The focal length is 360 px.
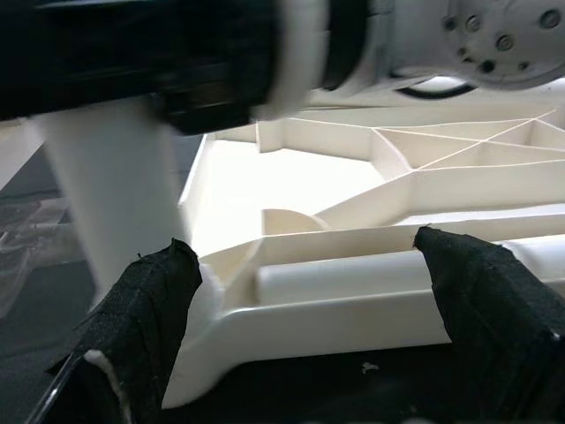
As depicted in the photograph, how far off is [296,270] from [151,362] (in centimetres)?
10.1

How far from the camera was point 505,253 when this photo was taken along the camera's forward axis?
0.076m

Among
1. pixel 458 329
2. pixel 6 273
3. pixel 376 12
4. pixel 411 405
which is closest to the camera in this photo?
pixel 458 329

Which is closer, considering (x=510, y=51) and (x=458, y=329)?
(x=458, y=329)

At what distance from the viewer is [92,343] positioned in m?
0.059

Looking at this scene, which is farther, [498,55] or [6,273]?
[6,273]

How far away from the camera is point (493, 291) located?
0.231 feet

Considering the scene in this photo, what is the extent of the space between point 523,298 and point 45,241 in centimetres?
31.0

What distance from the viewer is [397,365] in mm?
167

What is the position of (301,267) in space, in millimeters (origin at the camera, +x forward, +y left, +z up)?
(166, -8, -26)

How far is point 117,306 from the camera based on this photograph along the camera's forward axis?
6.7 cm

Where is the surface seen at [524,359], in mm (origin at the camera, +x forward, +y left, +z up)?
(62, -42, -26)

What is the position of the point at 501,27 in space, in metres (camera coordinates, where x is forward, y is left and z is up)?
(0.122, -0.075, 0.063)

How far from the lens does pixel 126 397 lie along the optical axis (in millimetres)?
63

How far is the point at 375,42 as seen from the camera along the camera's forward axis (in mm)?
130

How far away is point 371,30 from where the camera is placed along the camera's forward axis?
0.126 metres

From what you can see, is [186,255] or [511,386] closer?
[511,386]

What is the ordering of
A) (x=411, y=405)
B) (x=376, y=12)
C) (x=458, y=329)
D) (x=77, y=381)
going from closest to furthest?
(x=77, y=381) → (x=458, y=329) → (x=376, y=12) → (x=411, y=405)

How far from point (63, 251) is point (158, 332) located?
0.234 metres

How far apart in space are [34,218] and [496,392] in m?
0.351

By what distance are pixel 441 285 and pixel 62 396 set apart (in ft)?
0.272

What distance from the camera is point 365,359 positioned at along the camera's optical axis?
16.9 centimetres
